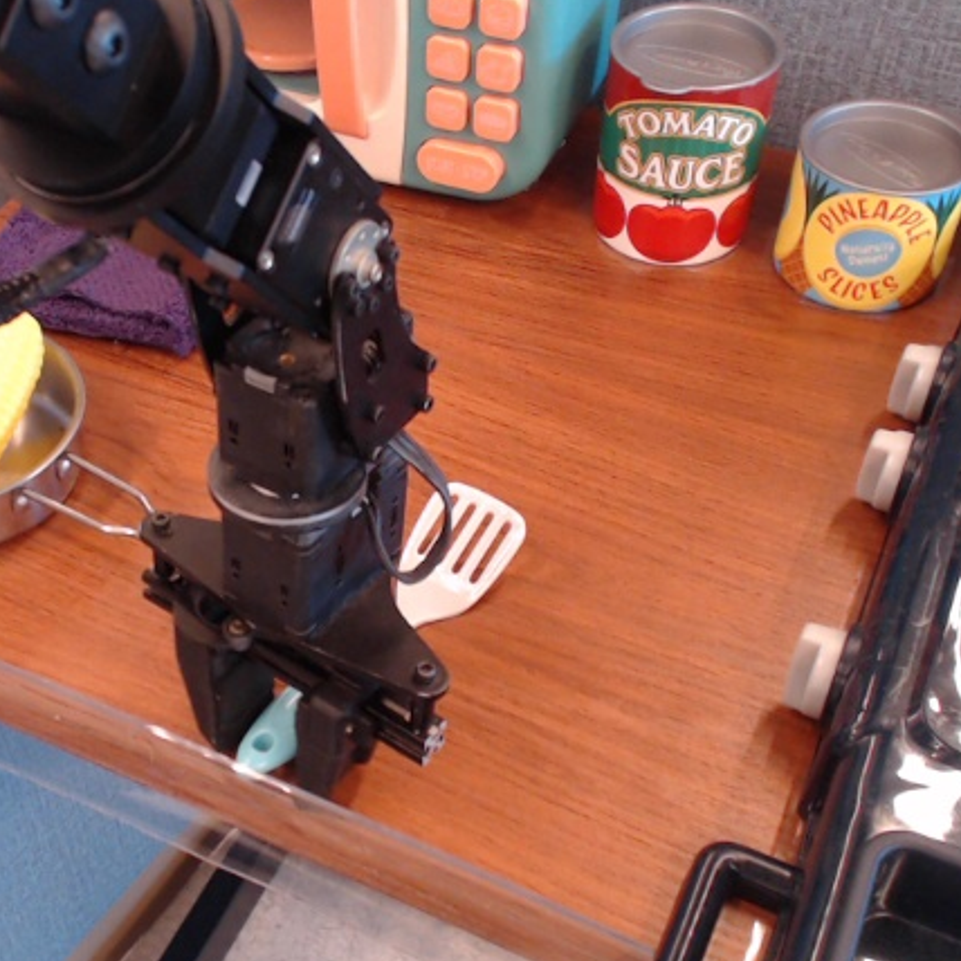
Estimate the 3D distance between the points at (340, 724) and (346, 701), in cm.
0.6
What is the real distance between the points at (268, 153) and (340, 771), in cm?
18.2
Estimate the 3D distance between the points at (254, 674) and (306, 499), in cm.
10.2
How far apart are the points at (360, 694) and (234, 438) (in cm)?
8.0
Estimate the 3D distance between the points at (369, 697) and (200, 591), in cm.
5.7
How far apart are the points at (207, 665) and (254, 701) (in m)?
0.04
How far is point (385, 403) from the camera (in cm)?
32.0
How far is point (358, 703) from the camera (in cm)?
36.0
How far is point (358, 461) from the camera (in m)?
0.33
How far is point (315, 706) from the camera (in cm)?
36.0
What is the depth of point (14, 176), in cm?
22.1
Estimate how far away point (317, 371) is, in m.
0.31
